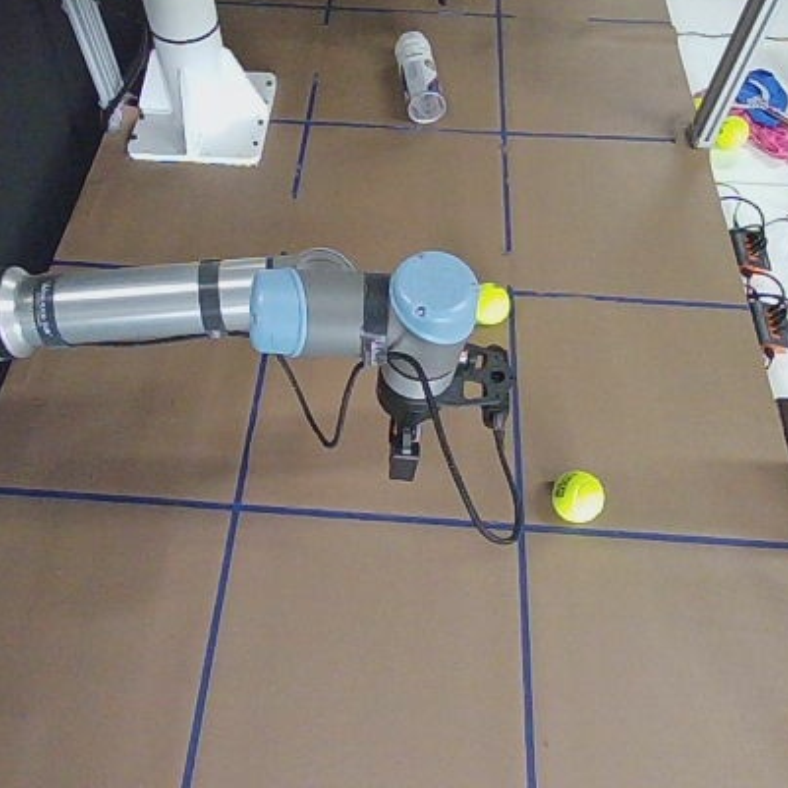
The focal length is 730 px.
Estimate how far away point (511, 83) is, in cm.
155.2
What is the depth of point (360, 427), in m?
1.085
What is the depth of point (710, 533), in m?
1.002
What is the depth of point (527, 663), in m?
0.908
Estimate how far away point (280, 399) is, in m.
1.115
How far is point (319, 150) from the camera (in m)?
1.432
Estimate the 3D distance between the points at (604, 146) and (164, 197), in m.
0.862
